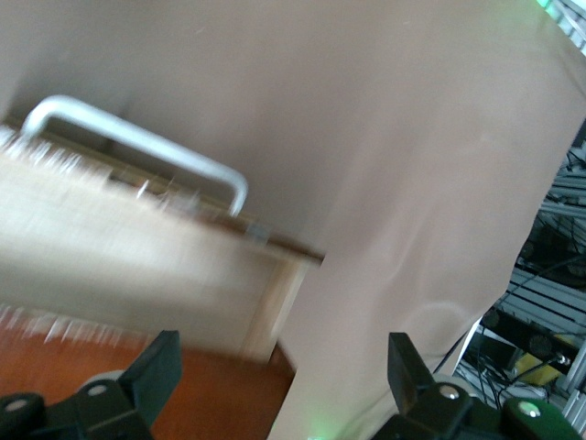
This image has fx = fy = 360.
> What distance is point (9, 260) from the camera at?
The camera is 298 millimeters from point (9, 260).
> Determine whether point (472, 128) is located at a distance greater than 290 millimeters from the camera. Return a boolean.
true
> Find the distance between point (472, 128) and point (153, 349).
610 millimeters
